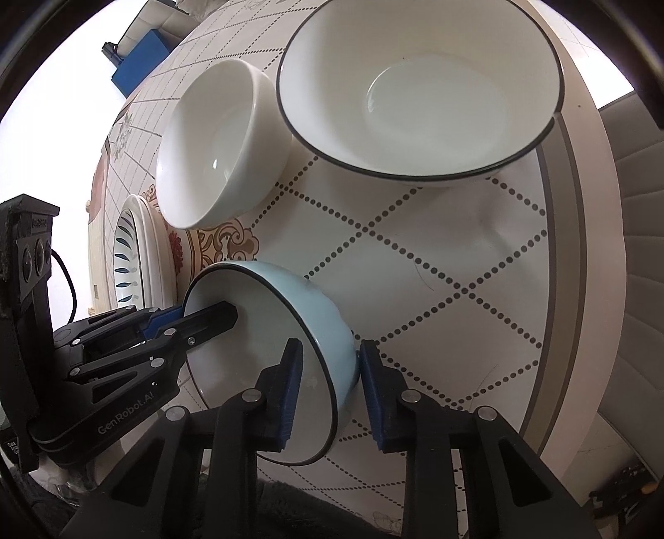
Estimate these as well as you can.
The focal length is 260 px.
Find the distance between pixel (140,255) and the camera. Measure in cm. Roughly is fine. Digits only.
18

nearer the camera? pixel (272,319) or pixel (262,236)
pixel (272,319)

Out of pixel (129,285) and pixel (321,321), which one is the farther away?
pixel (129,285)

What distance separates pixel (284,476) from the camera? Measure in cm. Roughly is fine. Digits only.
21

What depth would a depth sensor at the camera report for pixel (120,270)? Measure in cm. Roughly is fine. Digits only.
28

